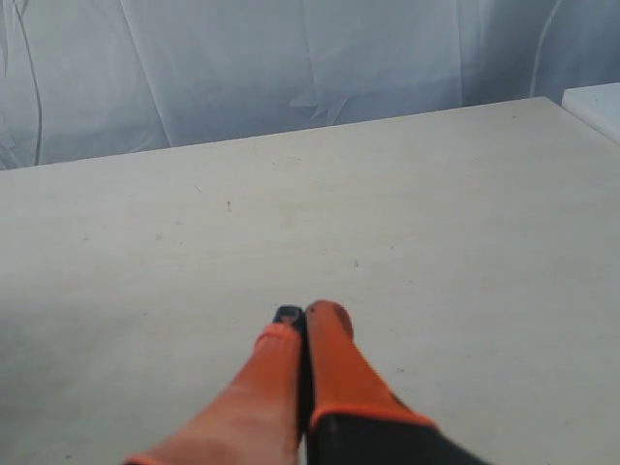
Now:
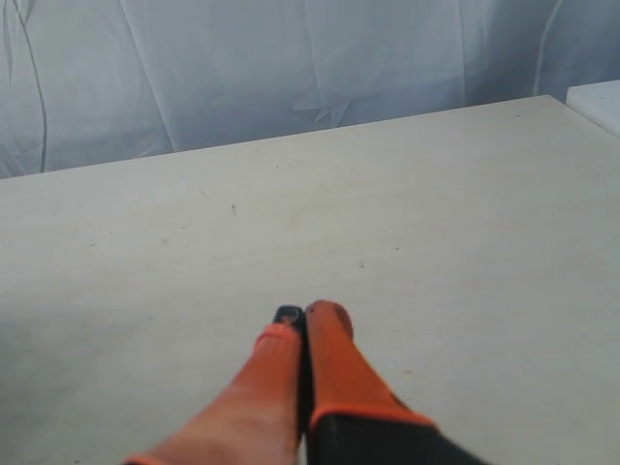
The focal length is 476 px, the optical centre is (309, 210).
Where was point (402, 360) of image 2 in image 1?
[396, 359]
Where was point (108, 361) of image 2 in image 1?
[103, 357]
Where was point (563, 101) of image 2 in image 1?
[558, 103]
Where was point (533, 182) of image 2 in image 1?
[527, 184]
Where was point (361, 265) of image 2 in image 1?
[357, 264]
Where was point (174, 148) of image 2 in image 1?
[171, 143]
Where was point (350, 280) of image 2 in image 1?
[345, 279]
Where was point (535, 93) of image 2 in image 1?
[531, 95]
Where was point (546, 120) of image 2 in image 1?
[542, 122]
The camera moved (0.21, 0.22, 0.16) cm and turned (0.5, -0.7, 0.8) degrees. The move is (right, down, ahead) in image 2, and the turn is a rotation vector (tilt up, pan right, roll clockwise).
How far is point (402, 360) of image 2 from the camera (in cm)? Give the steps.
In image 1: (396, 359)
Lens distortion: small
Without the rotation = (396, 359) rotated by (-0.5, 0.7, -0.8) degrees = (404, 363)
Parallax in y = 363 - 360 = 3 px, too small to triangulate
Depth ≈ 32.9 cm
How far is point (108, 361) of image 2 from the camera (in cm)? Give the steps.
In image 1: (103, 357)
Lens distortion: small
Without the rotation = (103, 357) rotated by (-0.5, 0.7, -0.8) degrees = (111, 364)
Parallax in x = 111 - 108 = 3 px, too small to triangulate
Depth ≈ 36.9 cm
